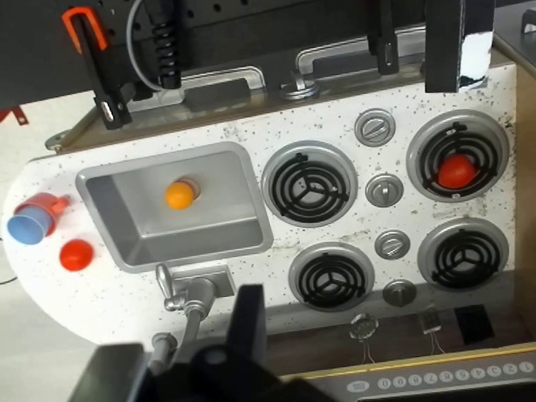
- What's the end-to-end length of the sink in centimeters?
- 25.1 cm.
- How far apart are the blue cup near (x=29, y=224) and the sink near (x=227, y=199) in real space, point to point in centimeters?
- 27.2 cm.
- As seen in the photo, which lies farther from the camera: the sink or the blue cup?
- The sink.
